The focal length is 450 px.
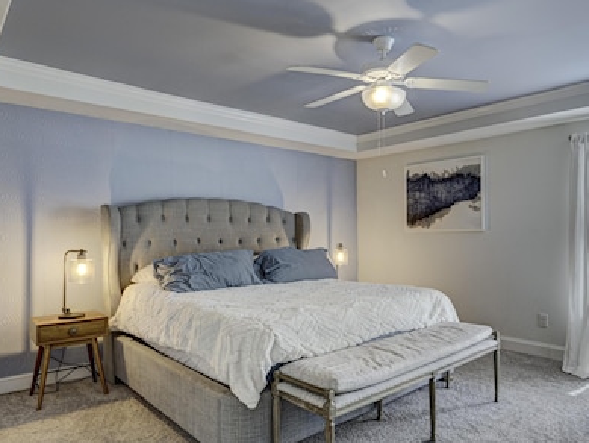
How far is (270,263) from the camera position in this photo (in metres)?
4.39

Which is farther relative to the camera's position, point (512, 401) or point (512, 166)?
point (512, 166)

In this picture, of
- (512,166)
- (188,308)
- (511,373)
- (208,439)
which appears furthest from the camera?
(512,166)

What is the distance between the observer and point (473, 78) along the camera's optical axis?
3.45 metres

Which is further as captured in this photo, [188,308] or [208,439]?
[188,308]

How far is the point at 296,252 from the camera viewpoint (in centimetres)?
457

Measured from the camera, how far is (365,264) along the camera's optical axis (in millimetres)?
6027

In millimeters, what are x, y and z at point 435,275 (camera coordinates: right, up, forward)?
(1668, -635, 5136)

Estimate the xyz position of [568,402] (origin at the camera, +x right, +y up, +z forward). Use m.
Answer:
(1.99, -1.32, 3.03)

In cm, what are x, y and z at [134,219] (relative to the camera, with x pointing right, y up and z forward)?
(-140, 1, 420)

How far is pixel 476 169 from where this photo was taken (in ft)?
15.5

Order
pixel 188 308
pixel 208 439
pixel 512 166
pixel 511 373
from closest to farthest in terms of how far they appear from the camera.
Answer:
pixel 208 439, pixel 188 308, pixel 511 373, pixel 512 166

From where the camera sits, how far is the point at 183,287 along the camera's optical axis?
143 inches

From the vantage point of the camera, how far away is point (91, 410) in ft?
10.8

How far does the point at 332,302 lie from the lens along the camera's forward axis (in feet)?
9.81

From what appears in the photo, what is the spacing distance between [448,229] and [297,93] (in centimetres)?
233

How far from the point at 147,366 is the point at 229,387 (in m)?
1.01

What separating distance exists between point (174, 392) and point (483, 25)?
2.87 metres

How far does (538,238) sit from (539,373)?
51.1 inches

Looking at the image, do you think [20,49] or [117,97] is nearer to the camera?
[20,49]

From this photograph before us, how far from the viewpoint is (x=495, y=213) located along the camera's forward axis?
4.54 metres

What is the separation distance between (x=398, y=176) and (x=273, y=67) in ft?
8.89

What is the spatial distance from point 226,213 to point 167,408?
2.24 meters
